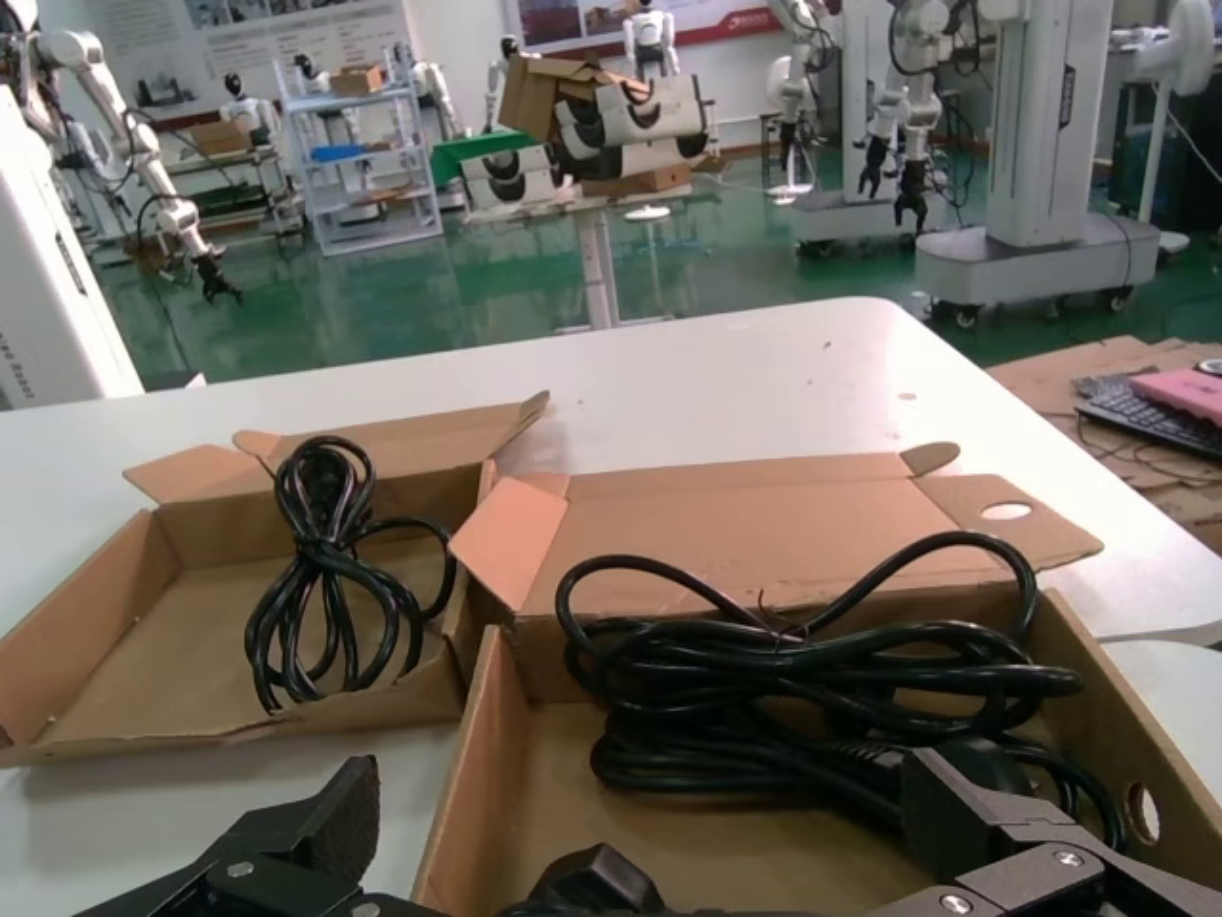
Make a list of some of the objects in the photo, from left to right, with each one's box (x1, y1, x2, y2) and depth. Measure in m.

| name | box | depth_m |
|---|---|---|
| open cardboard box | [0, 394, 548, 766] | 0.447 |
| coiled black cable | [244, 436, 456, 713] | 0.467 |
| open cardboard box | [330, 65, 386, 96] | 4.538 |
| open cardboard box | [412, 585, 1222, 917] | 0.327 |
| open cardboard box | [453, 443, 1102, 693] | 0.428 |
| open cardboard box | [498, 55, 649, 143] | 1.714 |
| coiled black cable | [556, 531, 1125, 848] | 0.325 |
| black keyboard | [1079, 380, 1222, 460] | 1.291 |

